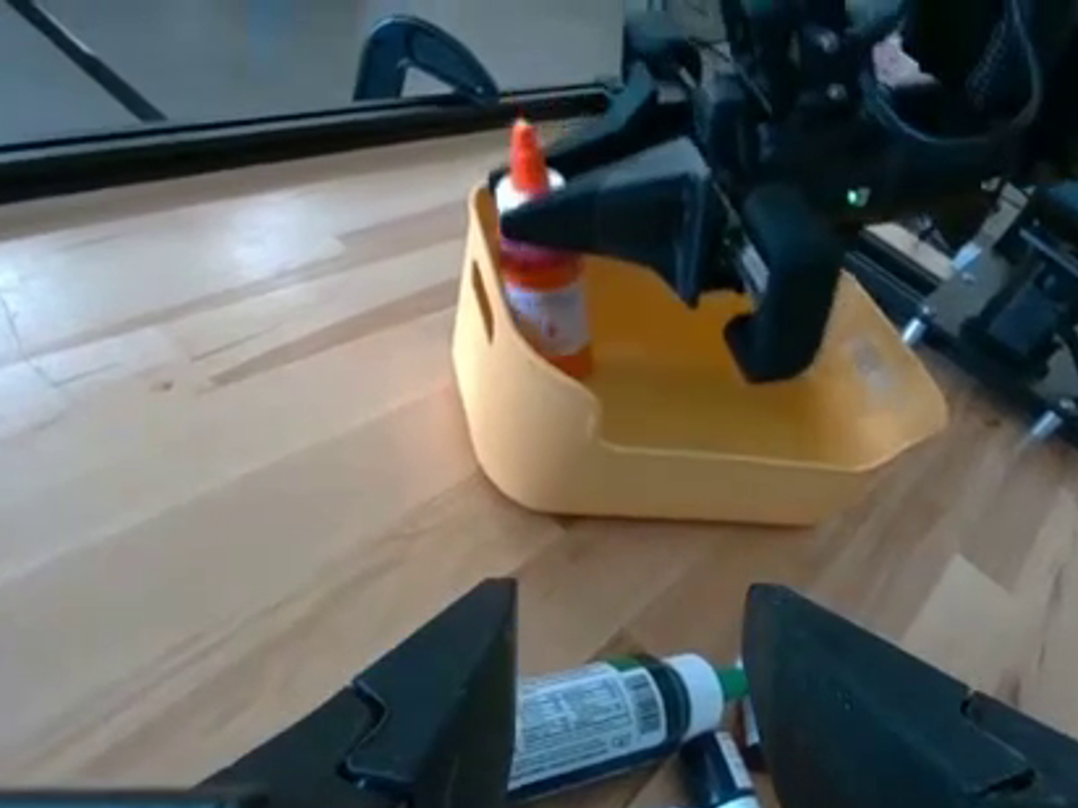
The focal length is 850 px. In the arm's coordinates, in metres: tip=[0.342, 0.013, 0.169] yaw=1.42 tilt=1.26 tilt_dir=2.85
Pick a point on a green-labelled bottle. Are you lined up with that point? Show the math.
Green-labelled bottle: pixel (603, 720)
Spot straight below the gripper: below the picture
Offset right in the picture ≈ 0.054 m
Offset up in the picture ≈ 0.079 m
Picture right, in the arm's axes = (cos(yaw), sin(yaw)) = (cos(1.42), sin(1.42)) = (0.150, 0.989)
Picture up, in the arm's axes = (-sin(yaw), cos(yaw)) = (-0.989, 0.150)
Move = offset right · picture right + offset up · picture up = 0.054 · (0.150, 0.989) + 0.079 · (-0.989, 0.150) = (-0.070, 0.065) m
Target = tip + move = (0.342, 0.013) + (-0.070, 0.065) = (0.272, 0.078) m
Distance to move = √((-0.070)² + 0.065²) = 0.096 m
Lined up (within 0.02 m)? 0.096 ≥ 0.02, so no
